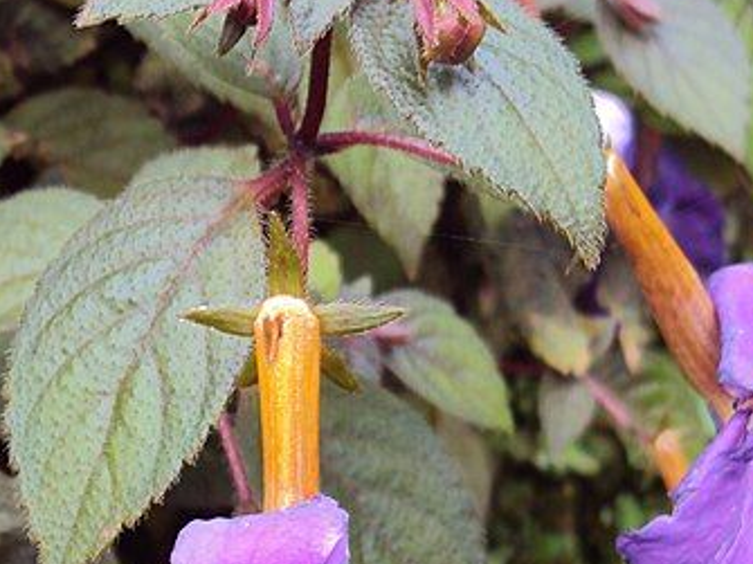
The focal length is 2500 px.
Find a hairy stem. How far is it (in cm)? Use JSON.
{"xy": [237, 466], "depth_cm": 28.6}
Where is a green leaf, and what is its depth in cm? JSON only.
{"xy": [129, 351], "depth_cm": 25.6}
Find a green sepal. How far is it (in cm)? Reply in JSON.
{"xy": [354, 317], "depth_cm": 25.0}
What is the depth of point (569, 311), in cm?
38.0
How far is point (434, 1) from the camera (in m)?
0.24
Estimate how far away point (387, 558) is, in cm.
29.5
